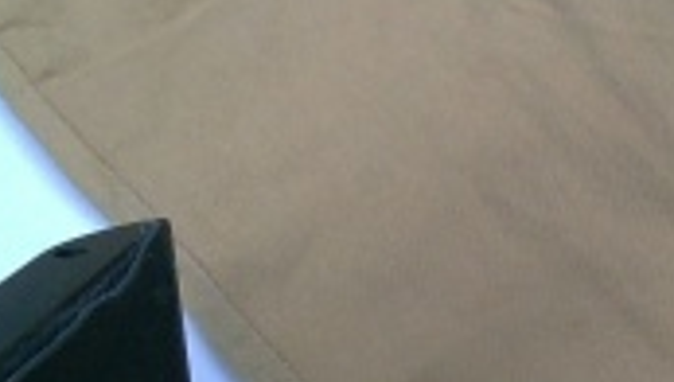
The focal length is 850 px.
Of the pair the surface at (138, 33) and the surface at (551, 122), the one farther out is the surface at (138, 33).
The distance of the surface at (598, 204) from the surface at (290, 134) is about 0.056 m.
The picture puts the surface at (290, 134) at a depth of 0.155 m.
